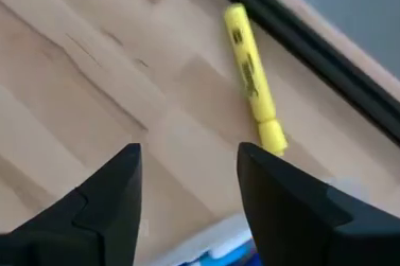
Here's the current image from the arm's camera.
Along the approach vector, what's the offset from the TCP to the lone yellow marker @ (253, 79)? 168 millimetres
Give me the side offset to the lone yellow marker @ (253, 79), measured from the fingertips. 60 millimetres right
